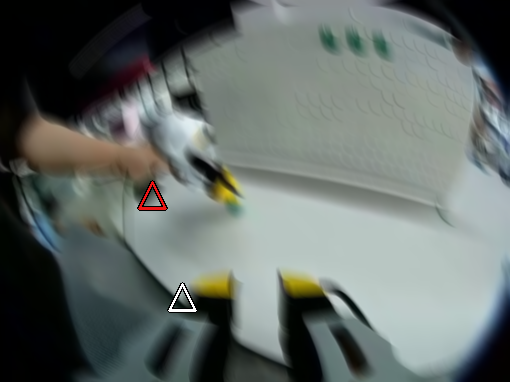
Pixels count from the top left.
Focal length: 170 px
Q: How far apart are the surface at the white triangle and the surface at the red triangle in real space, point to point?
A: ~14.6 in.
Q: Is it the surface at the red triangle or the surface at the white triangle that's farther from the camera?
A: The surface at the red triangle.
